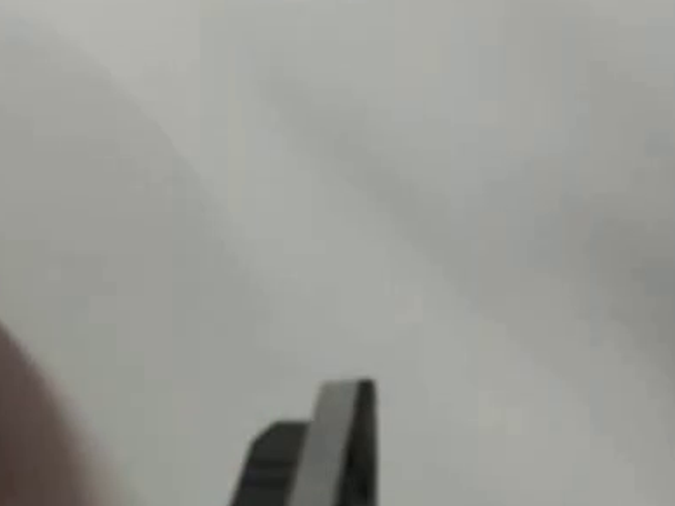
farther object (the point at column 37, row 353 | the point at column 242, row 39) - the point at column 37, row 353
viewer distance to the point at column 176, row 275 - 304 mm
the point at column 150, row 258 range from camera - 305 mm
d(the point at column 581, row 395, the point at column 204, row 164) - 97 mm
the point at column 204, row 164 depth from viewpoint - 285 mm
